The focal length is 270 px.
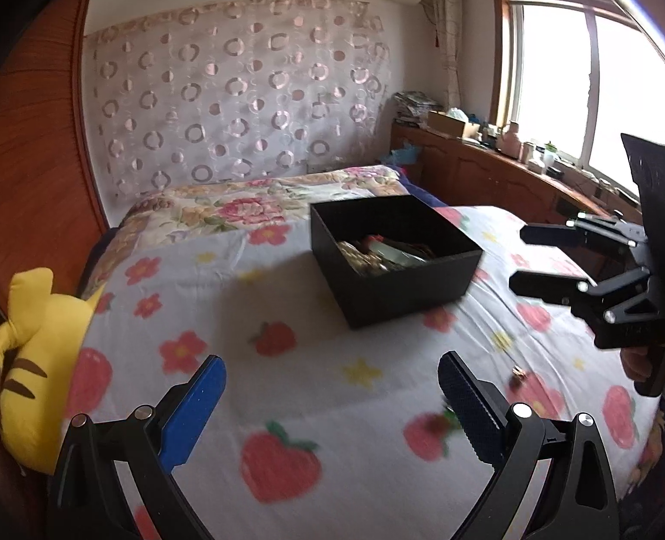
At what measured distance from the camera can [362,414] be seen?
153 millimetres

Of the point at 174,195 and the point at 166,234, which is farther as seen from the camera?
the point at 174,195

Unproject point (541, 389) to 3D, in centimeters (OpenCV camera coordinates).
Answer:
(17.5, 9.7, 15.3)

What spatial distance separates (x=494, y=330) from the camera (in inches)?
8.20

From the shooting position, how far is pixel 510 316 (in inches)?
8.71

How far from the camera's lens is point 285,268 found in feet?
0.892

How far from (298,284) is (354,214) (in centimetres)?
9.8

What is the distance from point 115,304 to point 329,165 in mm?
2068

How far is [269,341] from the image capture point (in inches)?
7.81

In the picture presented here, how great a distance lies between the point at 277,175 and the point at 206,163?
57.4cm

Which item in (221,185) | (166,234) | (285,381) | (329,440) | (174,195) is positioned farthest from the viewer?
(221,185)

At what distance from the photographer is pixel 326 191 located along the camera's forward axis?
117.5cm

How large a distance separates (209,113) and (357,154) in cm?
122.7

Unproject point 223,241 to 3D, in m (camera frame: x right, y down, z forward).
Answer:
(-0.137, -0.037, 0.312)

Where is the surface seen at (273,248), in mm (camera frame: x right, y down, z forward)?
(-68, -26, 302)

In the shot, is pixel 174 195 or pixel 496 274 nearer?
pixel 496 274

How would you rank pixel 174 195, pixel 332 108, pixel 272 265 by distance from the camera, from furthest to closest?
1. pixel 332 108
2. pixel 174 195
3. pixel 272 265

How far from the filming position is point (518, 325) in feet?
0.693

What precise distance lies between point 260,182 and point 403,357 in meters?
1.253

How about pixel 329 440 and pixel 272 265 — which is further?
pixel 272 265

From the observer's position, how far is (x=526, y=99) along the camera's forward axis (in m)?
1.247

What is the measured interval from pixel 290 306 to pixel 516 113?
221.0cm

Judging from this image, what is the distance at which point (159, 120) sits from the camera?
4.454 ft
